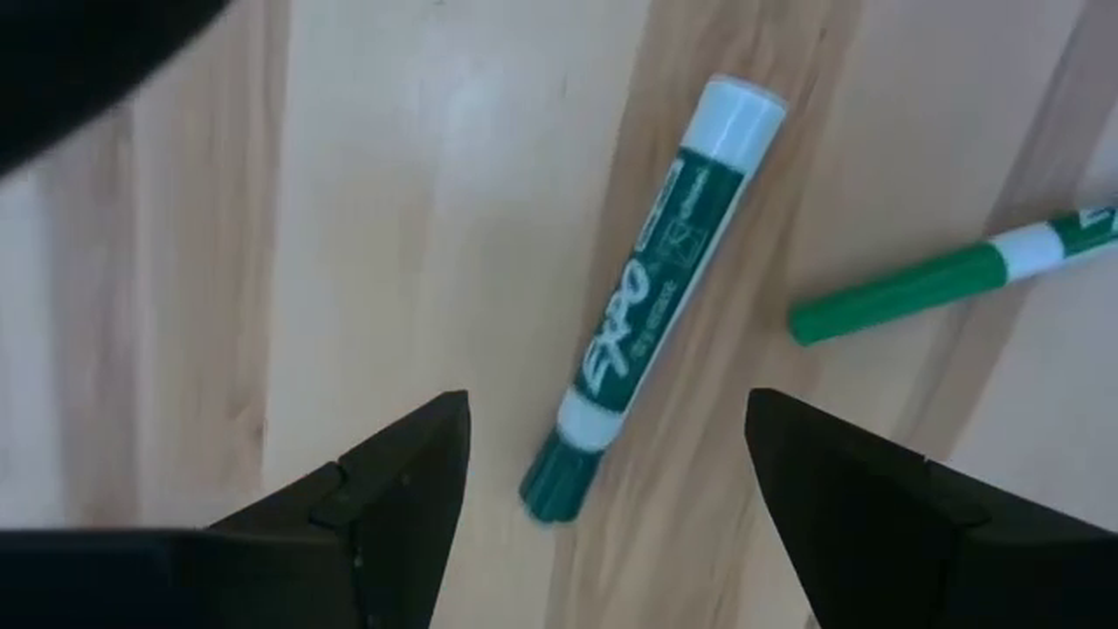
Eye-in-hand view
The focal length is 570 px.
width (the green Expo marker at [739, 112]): 0.016 meters
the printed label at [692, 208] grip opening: 0.015 meters
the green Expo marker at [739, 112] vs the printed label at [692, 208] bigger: the green Expo marker
